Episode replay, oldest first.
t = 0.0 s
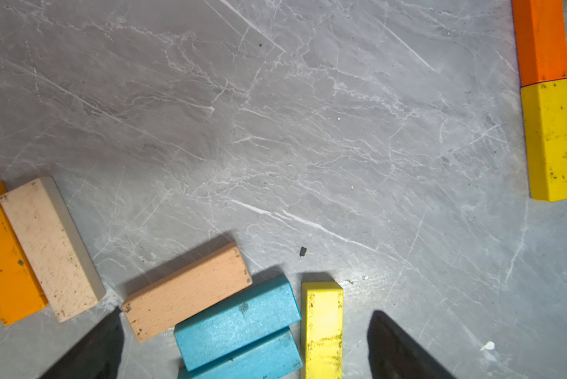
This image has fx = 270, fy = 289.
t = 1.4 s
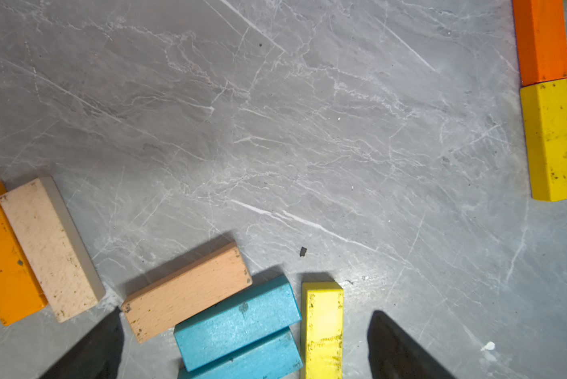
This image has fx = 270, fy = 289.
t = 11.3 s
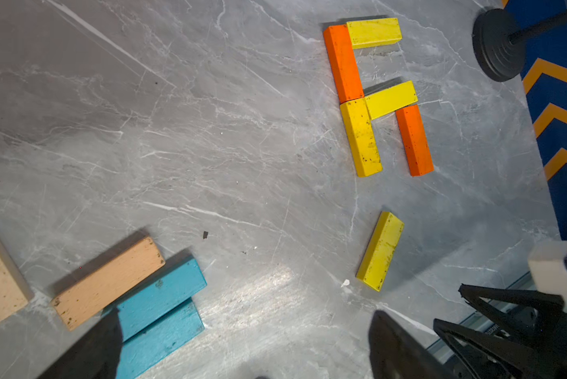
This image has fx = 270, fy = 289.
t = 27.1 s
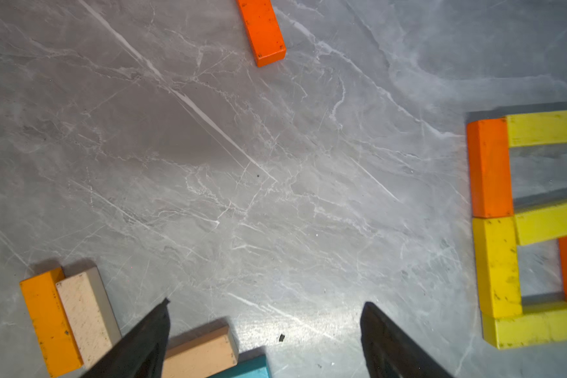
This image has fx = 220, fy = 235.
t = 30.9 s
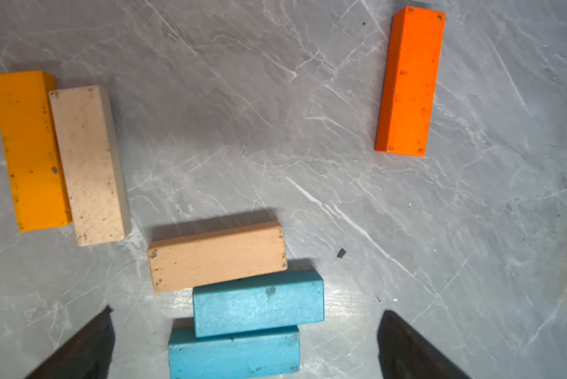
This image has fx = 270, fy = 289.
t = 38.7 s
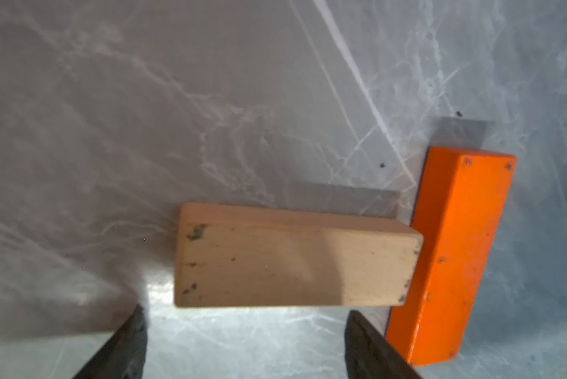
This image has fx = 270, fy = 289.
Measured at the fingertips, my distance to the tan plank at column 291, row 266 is 2.6 cm.
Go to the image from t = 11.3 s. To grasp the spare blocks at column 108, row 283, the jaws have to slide left.
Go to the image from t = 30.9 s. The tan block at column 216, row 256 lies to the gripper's left.
